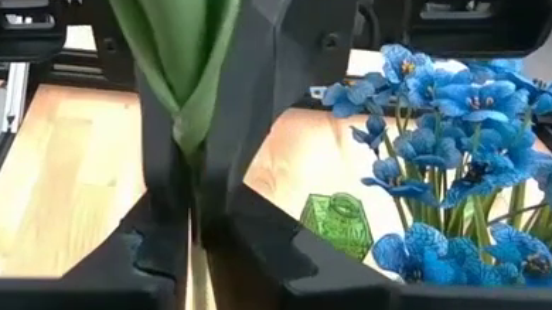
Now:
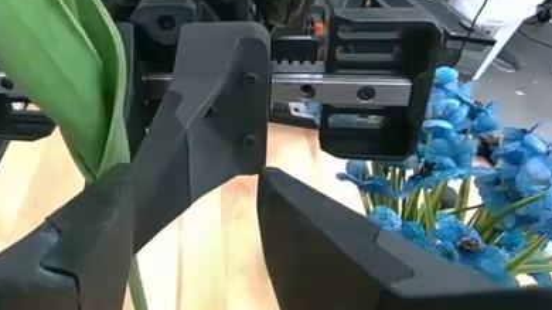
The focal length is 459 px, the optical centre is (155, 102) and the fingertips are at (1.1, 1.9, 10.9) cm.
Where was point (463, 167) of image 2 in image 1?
[525, 168]
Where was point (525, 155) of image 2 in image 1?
out of view
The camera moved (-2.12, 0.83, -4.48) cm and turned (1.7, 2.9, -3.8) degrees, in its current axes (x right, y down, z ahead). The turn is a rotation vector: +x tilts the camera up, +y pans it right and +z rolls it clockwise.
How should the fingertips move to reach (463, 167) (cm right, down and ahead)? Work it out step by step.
In image 1: (525, 168)
Lens distortion: small
Corrected for the turn = (525, 168) rotated by (-1.7, -2.9, 3.8) degrees = (485, 202)
Parallax in y = 202 - 167 = 35 px
Pixels from centre = 202 - 102 = 100 px
Depth = (focal length * move down - pixels from centre * move ahead) / parallax = (459 * 0.83 - 100 * (-4.48)) / 35 = (380.97 - (-448)) / 35 = 828.97 / 35 = 23.7 cm
Right of the camera ≈ 16.1 cm
Down from the camera ≈ 3.4 cm
Offset = (right, down, depth) - fingertips = (16.1, 3.4, 23.7) - (1.1, 1.9, 10.9) = (15.0, 1.5, 12.8) cm
Is that point where the fingertips would close? no
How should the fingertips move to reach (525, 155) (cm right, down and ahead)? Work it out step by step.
In image 1: out of view, so can't triangulate
Estimated depth ≈ 26.9 cm
Right of the camera ≈ 22.0 cm
Down from the camera ≈ 3.1 cm
Offset = (right, down, depth) - fingertips = (22.0, 3.1, 26.9) - (1.1, 1.9, 10.9) = (20.9, 1.2, 16.0) cm
Is that point where the fingertips would close? no
